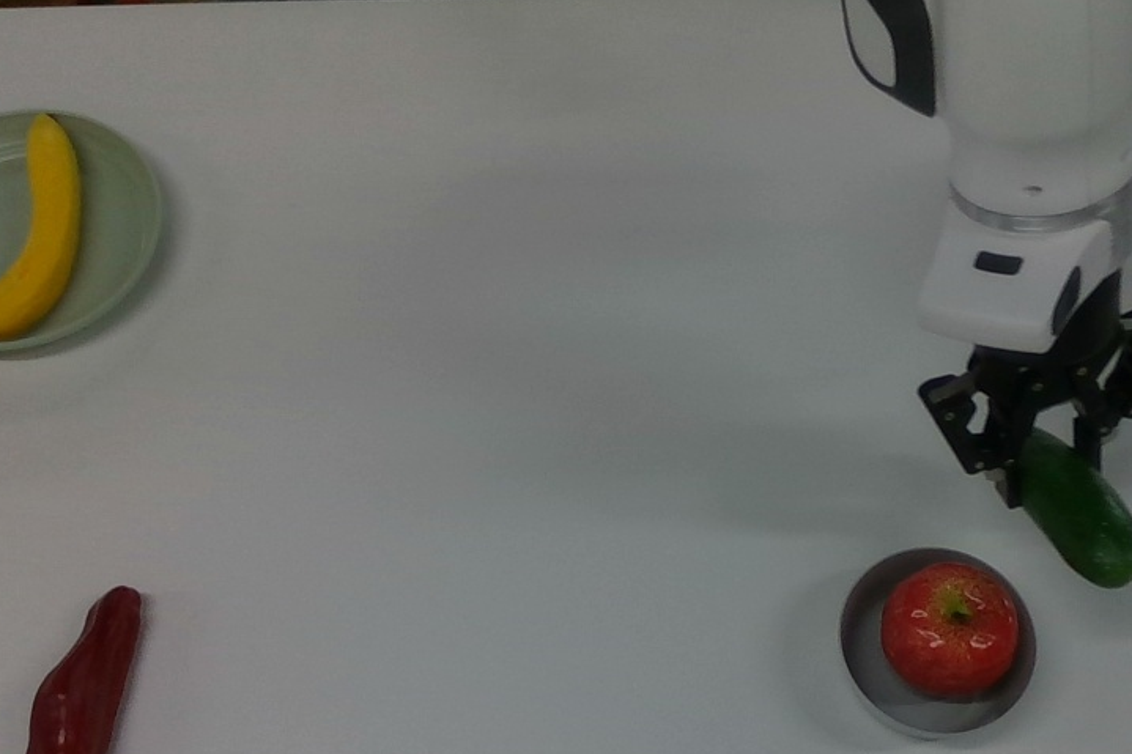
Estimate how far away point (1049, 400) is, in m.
0.765
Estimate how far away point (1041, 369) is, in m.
0.714
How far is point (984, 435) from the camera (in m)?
0.796
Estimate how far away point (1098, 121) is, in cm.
60.1
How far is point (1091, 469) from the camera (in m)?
0.816
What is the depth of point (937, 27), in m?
0.611
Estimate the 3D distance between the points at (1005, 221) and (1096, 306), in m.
0.079
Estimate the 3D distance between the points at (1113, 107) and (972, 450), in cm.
22.5
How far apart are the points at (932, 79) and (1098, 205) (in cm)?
9.5
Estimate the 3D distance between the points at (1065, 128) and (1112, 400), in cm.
23.1
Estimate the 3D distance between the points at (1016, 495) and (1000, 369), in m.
0.104
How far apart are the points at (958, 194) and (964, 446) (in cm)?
16.0
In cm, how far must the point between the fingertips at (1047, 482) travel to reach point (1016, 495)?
2.9
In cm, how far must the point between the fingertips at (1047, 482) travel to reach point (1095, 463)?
3.1
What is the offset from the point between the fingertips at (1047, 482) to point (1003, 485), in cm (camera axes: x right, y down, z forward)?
-3.0, 0.2, -1.9
